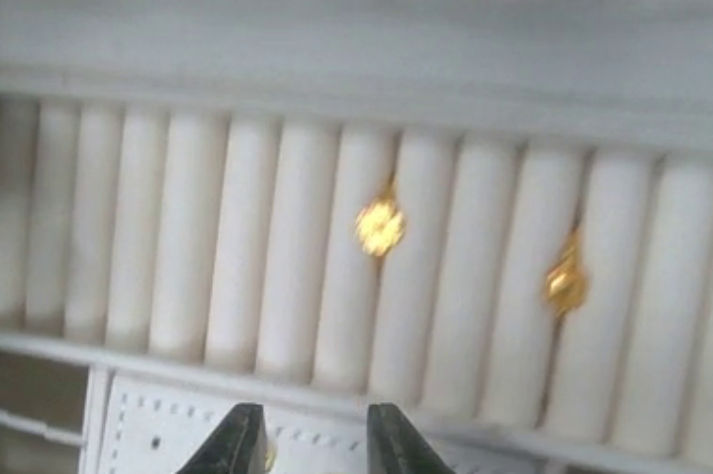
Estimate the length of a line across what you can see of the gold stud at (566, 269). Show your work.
Actual size ≈ 1.5 cm
Endpoints: (566, 241), (566, 315)
Size in the image = 315 - 241 = 74 px
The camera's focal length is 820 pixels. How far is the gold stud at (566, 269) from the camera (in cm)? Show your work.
Distance from the camera = focal length * actual size / size in the image = 820 * 1.5 / 74 = 16.6 cm
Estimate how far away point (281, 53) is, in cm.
18.5
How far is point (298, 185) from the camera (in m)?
0.184
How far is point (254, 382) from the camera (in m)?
0.180
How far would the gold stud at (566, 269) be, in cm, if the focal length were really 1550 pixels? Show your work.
Distance from the camera = focal length * actual size / size in the image = 1550 * 1.5 / 74 = 31.4 cm
